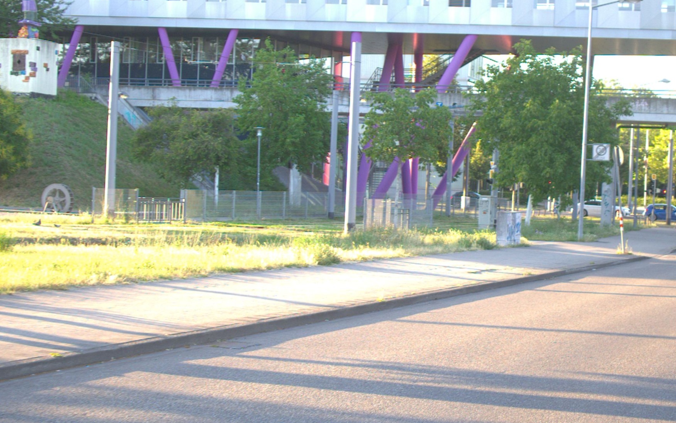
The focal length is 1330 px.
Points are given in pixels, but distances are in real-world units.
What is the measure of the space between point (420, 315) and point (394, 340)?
3089mm

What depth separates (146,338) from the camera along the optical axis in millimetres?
12913

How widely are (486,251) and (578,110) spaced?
21149 millimetres

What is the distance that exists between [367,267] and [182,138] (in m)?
42.2

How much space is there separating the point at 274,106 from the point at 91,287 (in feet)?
160

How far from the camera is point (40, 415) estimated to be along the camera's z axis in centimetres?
891

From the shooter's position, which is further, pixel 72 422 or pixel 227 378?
pixel 227 378

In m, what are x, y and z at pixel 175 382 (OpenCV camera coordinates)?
(-1.30, 1.36, 10.68)

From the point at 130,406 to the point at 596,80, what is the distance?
158 feet

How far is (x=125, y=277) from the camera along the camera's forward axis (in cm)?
1871

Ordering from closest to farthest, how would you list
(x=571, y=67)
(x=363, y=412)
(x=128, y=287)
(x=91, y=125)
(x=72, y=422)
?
(x=72, y=422) < (x=363, y=412) < (x=128, y=287) < (x=571, y=67) < (x=91, y=125)

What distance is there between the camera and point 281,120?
66562mm

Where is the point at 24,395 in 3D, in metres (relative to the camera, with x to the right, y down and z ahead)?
(-2.30, 1.34, 9.74)

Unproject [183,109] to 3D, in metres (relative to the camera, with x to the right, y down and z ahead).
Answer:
(-7.75, -5.09, 66.75)

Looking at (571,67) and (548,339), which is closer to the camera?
(548,339)

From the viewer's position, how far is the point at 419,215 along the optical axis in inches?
1774

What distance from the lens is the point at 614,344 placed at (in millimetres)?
14229

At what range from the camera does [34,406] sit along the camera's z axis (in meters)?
9.38

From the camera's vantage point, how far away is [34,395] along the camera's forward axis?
9736 millimetres

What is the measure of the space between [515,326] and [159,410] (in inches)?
303

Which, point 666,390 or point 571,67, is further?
point 571,67

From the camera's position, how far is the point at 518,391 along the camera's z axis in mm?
10608

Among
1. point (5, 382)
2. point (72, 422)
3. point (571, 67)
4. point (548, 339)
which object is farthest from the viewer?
point (571, 67)
